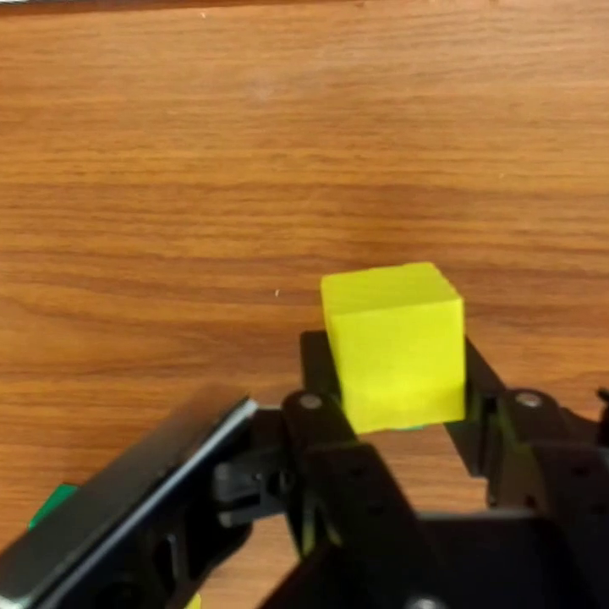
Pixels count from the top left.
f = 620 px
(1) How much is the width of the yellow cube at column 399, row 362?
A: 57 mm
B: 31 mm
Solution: B
